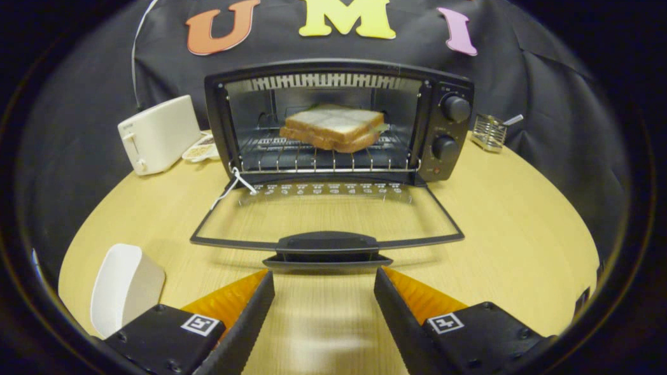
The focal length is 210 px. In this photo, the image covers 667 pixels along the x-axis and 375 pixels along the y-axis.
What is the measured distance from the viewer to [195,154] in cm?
41.1

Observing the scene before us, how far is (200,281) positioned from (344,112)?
31.4 centimetres

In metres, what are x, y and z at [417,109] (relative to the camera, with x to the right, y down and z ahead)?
(0.108, -0.116, 0.237)

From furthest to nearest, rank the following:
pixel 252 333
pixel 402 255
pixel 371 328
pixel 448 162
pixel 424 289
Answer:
pixel 448 162
pixel 402 255
pixel 371 328
pixel 424 289
pixel 252 333

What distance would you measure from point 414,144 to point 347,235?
18.0cm

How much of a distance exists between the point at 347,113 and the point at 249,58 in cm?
57.0

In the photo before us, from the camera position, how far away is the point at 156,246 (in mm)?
203

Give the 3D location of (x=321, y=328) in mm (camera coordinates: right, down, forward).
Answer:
(-9, 131, 133)

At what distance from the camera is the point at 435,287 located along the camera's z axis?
6.35 inches

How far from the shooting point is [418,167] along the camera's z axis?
27.8 centimetres

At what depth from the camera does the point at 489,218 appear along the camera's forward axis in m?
0.242

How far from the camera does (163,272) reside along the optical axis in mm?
156

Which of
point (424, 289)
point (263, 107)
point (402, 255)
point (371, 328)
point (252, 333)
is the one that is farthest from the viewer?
point (263, 107)

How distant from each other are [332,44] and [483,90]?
0.660 metres

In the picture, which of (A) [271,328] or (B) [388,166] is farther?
(B) [388,166]

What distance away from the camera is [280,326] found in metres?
0.133

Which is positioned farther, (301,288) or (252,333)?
(301,288)

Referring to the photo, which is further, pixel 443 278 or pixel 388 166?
pixel 388 166

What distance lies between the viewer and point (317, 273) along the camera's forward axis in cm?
18.7

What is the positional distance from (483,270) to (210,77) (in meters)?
0.404

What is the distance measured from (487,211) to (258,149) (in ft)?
1.246

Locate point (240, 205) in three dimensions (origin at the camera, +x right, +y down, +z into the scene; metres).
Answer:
(-0.133, 0.029, 0.278)

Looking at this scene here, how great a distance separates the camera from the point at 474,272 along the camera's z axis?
167 mm
